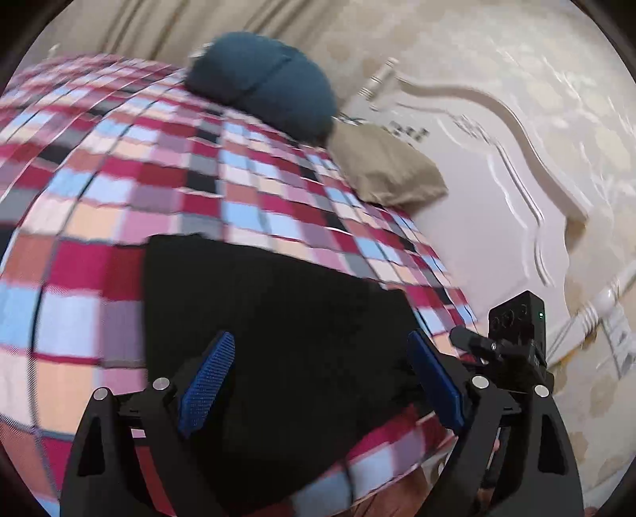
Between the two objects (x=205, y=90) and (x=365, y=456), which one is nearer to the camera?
(x=365, y=456)

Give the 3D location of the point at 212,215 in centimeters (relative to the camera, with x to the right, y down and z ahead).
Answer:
(-14.3, -6.8, 29.8)

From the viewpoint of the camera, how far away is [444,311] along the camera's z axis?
1.653 feet

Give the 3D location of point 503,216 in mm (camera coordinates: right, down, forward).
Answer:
(578, -156, 593)

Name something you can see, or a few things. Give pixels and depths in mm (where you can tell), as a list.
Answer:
- black pants [278,318]
- tan pillow [382,167]: 691 mm
- white headboard [517,167]: 552 mm
- blue cushion [266,84]: 572 mm
- checked bedspread [119,191]: 220 mm

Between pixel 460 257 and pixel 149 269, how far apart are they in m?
0.809

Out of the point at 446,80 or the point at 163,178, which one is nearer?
the point at 163,178

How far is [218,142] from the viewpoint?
439 millimetres

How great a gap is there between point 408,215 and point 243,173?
0.669 meters

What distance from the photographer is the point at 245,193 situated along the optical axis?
1.251 feet

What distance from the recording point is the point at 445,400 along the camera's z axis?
70mm

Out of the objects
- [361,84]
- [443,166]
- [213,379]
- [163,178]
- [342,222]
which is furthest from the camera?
[361,84]

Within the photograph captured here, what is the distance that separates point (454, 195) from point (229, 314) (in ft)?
2.714

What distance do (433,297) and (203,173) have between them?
1.757 ft

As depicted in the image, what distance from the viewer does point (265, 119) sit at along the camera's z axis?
0.670 meters

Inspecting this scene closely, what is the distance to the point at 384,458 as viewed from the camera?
20.4 centimetres

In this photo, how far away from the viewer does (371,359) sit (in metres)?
0.255

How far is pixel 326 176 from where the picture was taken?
64.7 centimetres
